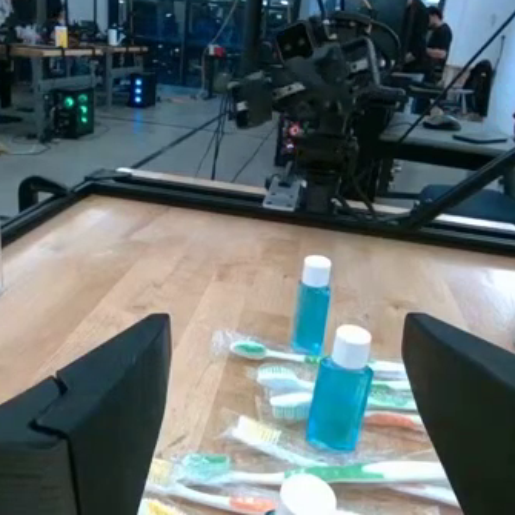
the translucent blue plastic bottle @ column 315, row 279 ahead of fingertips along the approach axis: 11.1 inches.
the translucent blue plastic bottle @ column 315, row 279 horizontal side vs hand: Right.
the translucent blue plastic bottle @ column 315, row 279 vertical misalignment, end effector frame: Down by 4.4 inches.
